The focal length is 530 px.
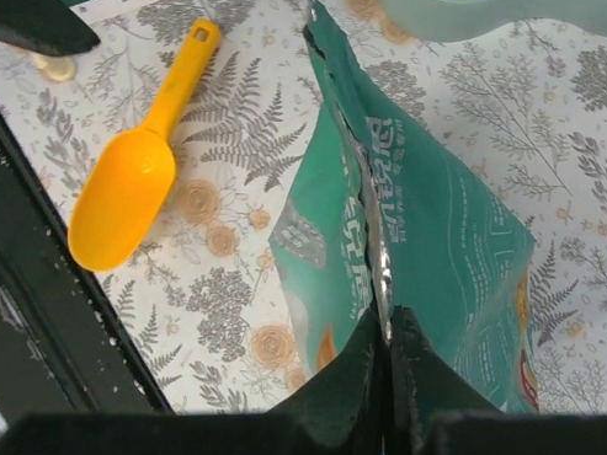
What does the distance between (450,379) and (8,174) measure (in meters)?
0.527

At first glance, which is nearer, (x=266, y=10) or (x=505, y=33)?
(x=505, y=33)

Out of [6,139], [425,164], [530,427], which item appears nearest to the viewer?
[530,427]

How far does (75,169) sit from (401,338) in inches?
18.50

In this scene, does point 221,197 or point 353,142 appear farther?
point 221,197

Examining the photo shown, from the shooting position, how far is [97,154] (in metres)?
0.517

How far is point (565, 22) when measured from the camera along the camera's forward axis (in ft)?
1.509

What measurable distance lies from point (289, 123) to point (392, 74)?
0.103 metres

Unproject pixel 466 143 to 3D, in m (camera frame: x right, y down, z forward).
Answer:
(0.148, -0.077, 0.471)

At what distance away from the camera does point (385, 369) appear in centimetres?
10.1

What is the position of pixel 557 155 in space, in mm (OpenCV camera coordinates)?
(231, -67, 460)

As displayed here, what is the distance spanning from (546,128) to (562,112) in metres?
0.021

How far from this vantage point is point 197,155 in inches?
19.85

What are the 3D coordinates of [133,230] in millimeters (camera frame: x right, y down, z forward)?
(-138, 3, 472)

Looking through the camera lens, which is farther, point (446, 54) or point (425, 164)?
point (446, 54)

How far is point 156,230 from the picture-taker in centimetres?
50.8

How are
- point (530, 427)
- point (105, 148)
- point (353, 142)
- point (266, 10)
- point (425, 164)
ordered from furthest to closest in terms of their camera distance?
point (266, 10) > point (105, 148) > point (425, 164) > point (353, 142) > point (530, 427)

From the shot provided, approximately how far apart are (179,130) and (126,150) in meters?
0.054

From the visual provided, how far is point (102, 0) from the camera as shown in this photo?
1.695 ft

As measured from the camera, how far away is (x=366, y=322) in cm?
12.4

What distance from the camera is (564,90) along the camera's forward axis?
460 mm

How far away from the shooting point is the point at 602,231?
0.453m

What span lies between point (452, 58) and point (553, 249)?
197 millimetres
